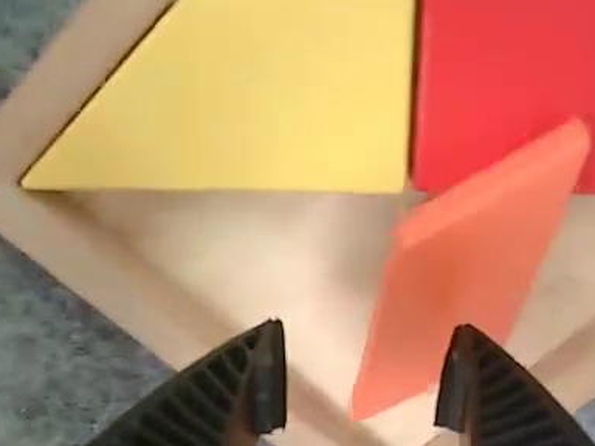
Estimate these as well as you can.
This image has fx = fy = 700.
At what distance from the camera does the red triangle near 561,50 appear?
4.4 inches.
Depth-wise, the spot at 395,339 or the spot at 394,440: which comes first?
The spot at 395,339.
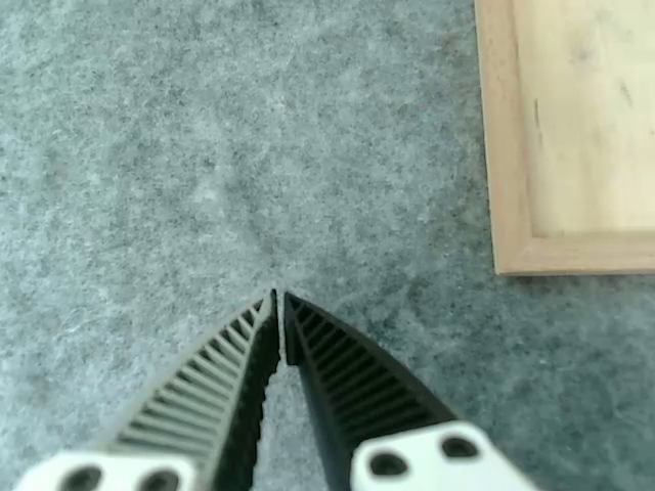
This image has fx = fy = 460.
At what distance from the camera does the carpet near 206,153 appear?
6.6 inches.
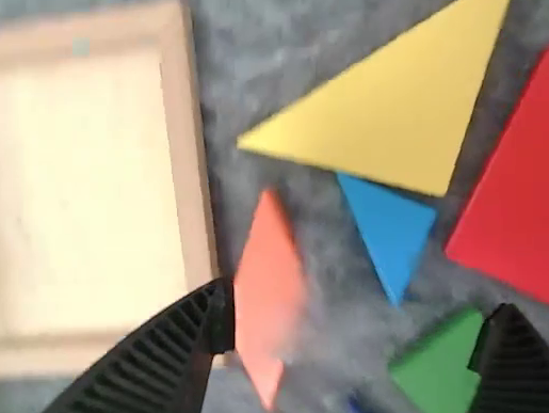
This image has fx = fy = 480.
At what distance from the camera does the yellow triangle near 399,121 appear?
6.0 inches.
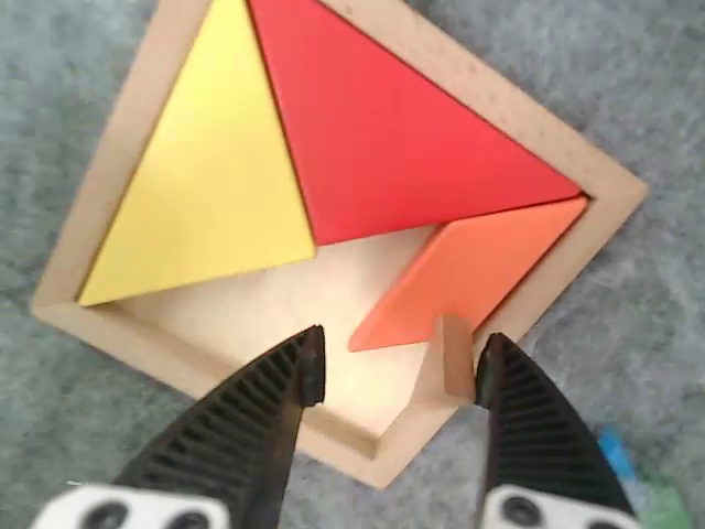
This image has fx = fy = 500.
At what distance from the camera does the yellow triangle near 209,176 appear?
4.9 inches.
